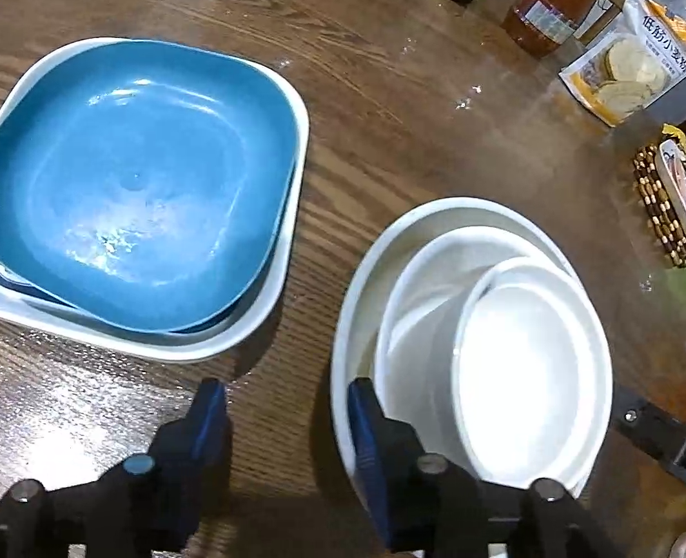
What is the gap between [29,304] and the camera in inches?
4.54

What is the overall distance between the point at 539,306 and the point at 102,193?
0.181 m

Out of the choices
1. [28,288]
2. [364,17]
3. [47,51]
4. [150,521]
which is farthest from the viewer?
[364,17]

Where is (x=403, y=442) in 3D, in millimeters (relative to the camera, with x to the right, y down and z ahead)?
(15, 38, 86)

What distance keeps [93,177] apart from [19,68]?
11.7cm

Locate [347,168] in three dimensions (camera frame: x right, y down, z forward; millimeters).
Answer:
(3, -59, 206)

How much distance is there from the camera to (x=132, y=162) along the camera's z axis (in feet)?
0.493

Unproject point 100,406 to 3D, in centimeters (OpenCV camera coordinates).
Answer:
(-9.3, 5.0, 12.7)

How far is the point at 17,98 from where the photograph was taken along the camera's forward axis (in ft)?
0.383

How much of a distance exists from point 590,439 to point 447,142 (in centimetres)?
19.5

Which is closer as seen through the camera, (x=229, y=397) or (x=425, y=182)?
(x=229, y=397)

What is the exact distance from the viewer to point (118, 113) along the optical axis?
153mm

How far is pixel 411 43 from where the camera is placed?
0.901 ft

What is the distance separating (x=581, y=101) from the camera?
1.220ft

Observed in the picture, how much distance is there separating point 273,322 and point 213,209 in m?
0.054

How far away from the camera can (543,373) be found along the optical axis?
0.447ft

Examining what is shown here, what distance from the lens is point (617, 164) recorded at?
1.213ft

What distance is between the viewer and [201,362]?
14.8 centimetres

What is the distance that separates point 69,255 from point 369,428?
12.9cm

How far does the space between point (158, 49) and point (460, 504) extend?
0.207 metres

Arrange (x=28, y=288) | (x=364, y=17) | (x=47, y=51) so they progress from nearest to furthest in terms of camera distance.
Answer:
(x=28, y=288), (x=47, y=51), (x=364, y=17)

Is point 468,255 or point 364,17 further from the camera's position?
point 364,17
